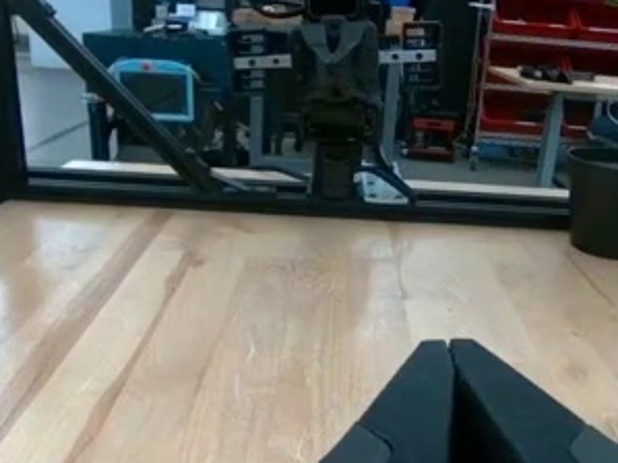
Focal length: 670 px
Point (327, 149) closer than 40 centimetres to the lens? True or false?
False.
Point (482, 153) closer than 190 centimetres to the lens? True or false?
False.
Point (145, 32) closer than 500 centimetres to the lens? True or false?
True.
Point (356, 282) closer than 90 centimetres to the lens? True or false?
True.
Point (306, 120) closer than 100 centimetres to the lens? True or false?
True.
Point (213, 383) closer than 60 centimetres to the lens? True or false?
True.
